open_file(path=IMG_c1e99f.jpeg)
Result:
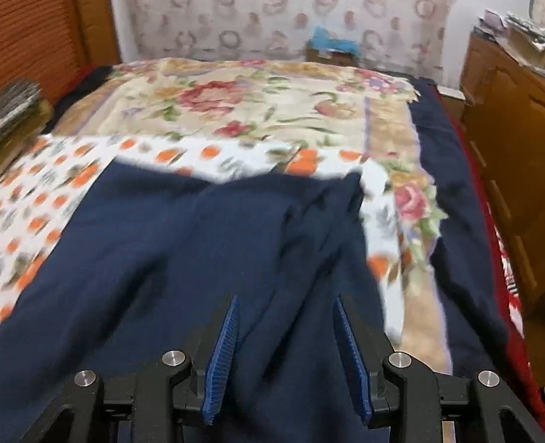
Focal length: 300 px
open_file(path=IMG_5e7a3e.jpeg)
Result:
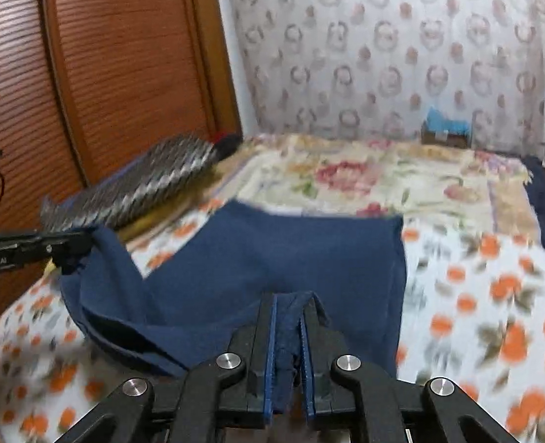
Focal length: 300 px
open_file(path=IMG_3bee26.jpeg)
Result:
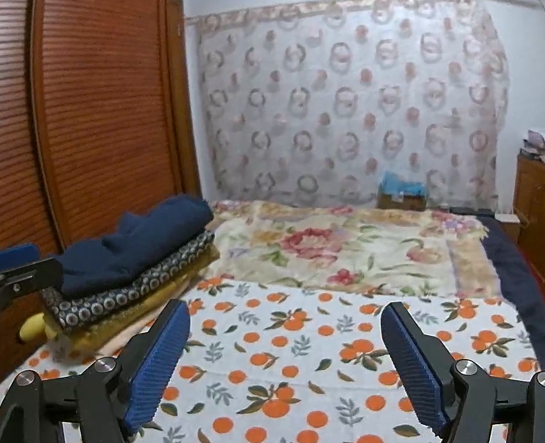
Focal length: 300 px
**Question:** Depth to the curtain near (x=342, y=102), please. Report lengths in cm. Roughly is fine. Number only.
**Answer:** 189

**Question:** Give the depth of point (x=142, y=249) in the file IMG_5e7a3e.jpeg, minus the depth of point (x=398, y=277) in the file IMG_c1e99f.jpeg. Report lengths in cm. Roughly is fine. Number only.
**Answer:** 22

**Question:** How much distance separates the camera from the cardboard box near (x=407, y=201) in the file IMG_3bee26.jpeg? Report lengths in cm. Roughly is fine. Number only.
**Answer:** 175

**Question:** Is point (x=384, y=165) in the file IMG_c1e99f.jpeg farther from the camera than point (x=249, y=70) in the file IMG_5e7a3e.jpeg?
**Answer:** no

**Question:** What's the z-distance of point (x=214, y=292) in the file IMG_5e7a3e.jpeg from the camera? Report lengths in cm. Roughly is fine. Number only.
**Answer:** 29

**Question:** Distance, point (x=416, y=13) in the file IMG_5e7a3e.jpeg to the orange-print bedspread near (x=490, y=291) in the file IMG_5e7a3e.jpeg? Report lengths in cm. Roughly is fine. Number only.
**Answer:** 188

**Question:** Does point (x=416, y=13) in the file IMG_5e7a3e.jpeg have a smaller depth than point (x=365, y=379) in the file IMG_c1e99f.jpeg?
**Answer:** no

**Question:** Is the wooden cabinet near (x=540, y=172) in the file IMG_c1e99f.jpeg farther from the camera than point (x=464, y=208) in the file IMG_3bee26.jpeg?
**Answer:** no

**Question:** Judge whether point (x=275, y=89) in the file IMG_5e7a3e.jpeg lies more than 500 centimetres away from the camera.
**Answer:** no

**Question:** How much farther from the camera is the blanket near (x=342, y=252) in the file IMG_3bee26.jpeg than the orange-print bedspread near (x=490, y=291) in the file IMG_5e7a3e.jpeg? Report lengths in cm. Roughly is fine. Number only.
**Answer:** 88

